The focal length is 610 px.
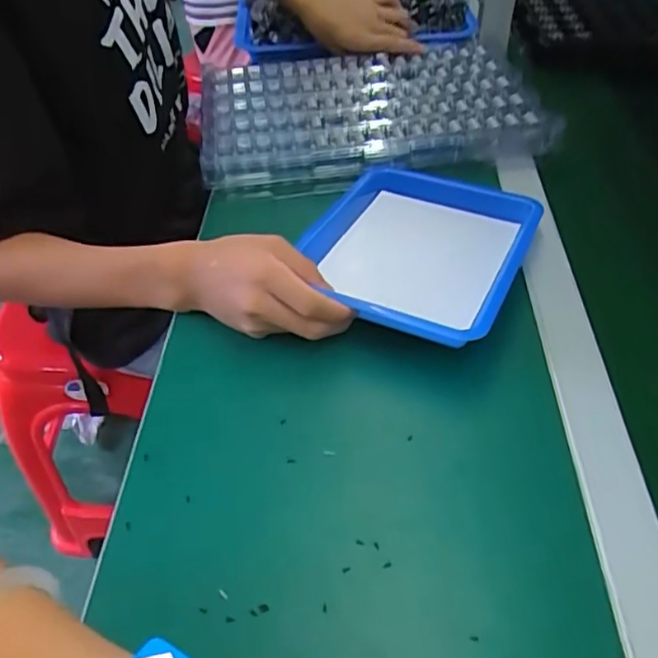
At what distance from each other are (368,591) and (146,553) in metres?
0.136

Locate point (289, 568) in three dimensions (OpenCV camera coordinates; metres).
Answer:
(-0.023, 0.142, 0.364)

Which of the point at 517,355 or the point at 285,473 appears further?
the point at 517,355

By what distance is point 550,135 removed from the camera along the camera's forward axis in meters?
0.631

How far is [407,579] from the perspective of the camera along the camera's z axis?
1.177 ft

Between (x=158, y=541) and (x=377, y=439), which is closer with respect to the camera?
(x=158, y=541)

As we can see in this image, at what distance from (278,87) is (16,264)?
362 millimetres

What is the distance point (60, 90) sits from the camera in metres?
0.517

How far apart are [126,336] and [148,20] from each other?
12.77 inches

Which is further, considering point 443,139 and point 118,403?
point 118,403

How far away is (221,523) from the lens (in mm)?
386

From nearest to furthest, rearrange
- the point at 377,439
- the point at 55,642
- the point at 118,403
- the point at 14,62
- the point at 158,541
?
the point at 55,642 < the point at 158,541 < the point at 377,439 < the point at 14,62 < the point at 118,403

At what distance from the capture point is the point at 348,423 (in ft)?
1.404

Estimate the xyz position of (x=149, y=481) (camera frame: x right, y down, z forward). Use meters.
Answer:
(-0.120, 0.102, 0.411)

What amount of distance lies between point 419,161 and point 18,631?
20.68 inches

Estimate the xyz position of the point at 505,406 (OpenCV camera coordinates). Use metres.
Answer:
(0.122, 0.053, 0.424)

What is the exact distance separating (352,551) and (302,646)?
0.195ft

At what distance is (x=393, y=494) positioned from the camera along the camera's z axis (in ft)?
1.300

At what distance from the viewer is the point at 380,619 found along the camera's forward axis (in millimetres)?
345

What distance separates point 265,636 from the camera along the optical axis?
1.119ft

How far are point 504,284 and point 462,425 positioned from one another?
4.58 inches

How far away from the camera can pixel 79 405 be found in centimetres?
84.3

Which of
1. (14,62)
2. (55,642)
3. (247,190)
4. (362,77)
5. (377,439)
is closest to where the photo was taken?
(55,642)
